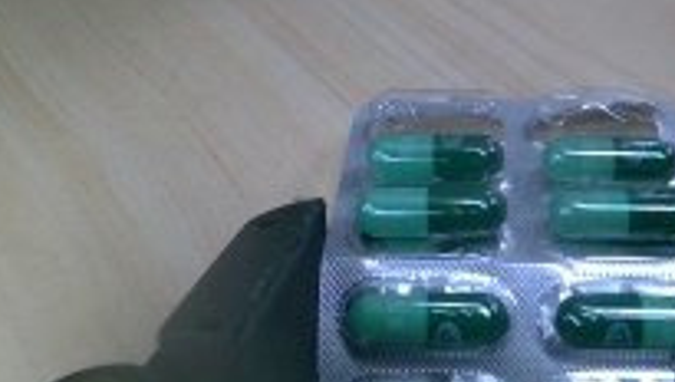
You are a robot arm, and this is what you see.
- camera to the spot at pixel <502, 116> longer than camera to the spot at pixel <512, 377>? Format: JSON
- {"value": true}
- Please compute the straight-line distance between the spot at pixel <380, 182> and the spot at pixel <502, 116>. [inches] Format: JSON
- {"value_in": 0.9}
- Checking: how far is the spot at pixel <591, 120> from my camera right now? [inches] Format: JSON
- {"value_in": 4.1}
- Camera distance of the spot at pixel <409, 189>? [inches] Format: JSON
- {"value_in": 3.7}
